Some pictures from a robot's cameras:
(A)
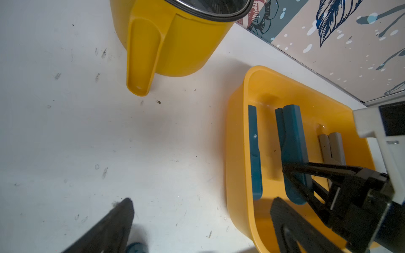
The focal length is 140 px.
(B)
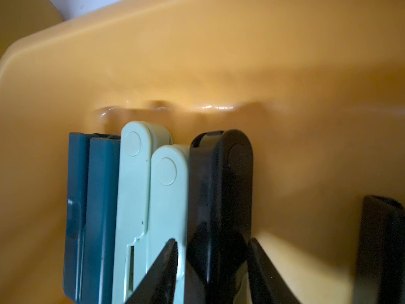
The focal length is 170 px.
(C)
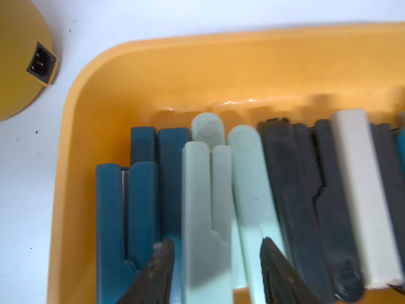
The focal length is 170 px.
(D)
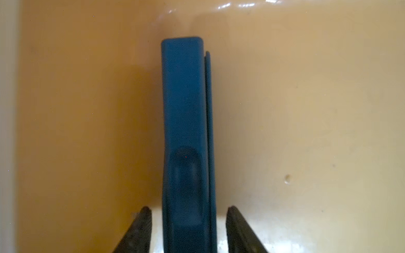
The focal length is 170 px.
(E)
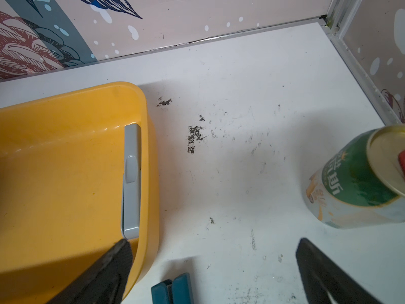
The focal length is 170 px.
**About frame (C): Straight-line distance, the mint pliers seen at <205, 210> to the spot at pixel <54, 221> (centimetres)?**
8.9 centimeters.

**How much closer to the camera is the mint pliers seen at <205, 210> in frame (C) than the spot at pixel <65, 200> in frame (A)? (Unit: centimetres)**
2.7 centimeters.

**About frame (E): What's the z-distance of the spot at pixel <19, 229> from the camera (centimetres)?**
25.4 centimeters.

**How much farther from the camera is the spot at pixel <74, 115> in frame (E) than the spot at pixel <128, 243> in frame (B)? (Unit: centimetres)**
15.2 centimeters.

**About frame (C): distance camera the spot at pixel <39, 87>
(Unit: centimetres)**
19.4 centimeters.

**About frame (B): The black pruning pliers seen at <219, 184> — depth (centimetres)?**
8.2 centimeters.

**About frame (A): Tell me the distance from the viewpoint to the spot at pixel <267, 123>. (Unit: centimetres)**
29.9 centimeters.

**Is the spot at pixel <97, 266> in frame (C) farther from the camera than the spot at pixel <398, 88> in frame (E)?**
No.

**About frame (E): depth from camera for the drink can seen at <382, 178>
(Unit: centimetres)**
10.2 centimeters.

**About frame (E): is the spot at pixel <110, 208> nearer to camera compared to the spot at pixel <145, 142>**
No.

